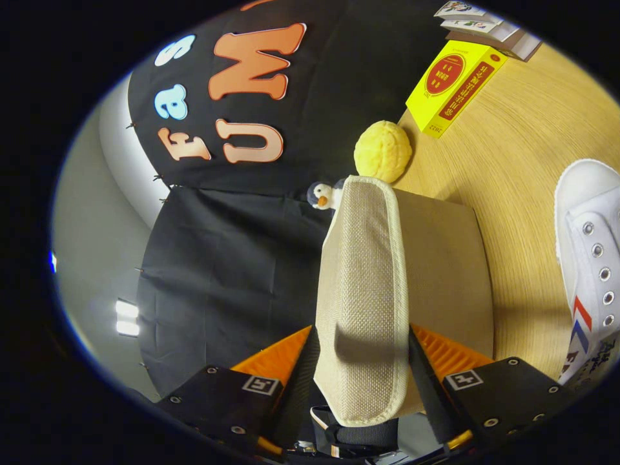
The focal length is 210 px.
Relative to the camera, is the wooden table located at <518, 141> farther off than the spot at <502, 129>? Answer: no
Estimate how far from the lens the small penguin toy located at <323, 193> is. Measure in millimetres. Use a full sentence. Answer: Relative to the camera, the small penguin toy located at <323, 193> sits at a depth of 680 millimetres.
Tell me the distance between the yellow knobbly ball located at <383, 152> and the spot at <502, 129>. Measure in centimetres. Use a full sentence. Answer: The yellow knobbly ball located at <383, 152> and the spot at <502, 129> are 25.7 centimetres apart.
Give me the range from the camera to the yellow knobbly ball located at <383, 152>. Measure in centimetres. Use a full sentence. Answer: The range from the camera to the yellow knobbly ball located at <383, 152> is 39.1 centimetres.
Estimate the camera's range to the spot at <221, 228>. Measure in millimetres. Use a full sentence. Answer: The camera sees the spot at <221, 228> at a depth of 1150 millimetres.
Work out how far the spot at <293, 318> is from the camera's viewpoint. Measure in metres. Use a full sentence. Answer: The spot at <293, 318> lies at roughly 0.952 metres from the camera.
